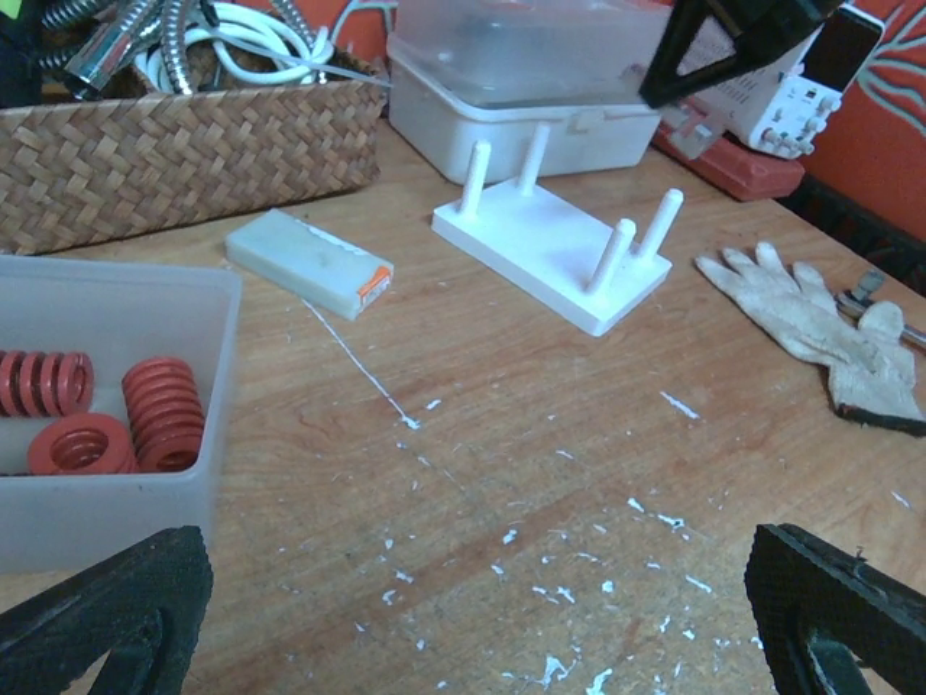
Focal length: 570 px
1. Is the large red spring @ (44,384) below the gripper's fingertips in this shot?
no
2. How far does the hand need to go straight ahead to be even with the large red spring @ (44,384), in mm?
about 132 mm
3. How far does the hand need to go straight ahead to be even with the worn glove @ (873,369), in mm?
about 301 mm
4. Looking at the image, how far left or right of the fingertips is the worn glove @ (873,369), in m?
right by 0.294 m
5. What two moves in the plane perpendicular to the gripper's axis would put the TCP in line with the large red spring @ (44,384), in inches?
left by 7.2 in, then down by 1.6 in
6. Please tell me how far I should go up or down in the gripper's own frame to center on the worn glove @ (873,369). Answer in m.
down by 0.118 m
